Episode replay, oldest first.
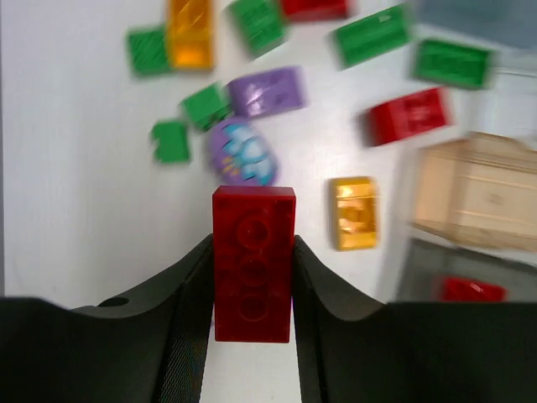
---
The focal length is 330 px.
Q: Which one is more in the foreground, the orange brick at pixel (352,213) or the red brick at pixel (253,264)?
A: red brick
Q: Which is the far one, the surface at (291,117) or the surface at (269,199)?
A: surface at (291,117)
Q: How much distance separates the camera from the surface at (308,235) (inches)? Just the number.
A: 11.4
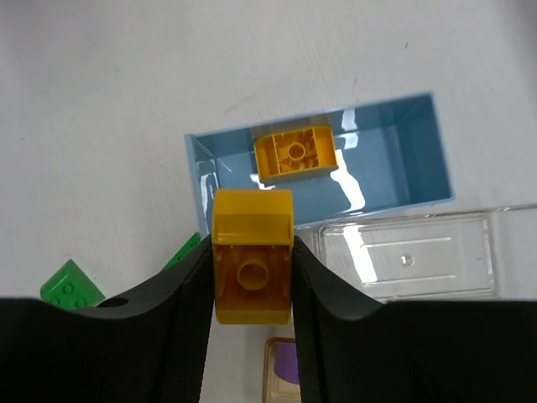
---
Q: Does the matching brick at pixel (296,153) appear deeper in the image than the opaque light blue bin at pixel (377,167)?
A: no
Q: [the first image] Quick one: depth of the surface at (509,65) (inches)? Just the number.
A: 11.4
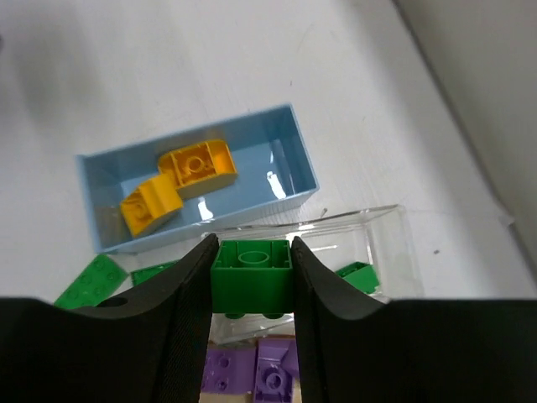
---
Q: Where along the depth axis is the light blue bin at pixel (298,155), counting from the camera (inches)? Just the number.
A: 10.7
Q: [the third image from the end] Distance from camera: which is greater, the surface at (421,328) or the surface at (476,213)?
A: surface at (476,213)
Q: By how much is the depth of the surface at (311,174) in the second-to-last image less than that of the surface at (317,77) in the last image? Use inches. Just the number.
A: 3.4
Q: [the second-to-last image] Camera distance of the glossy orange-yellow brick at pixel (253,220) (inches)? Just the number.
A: 5.1
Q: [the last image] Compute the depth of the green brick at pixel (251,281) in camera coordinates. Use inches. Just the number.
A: 4.7
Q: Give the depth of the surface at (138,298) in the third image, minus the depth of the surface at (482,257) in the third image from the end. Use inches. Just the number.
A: -8.8
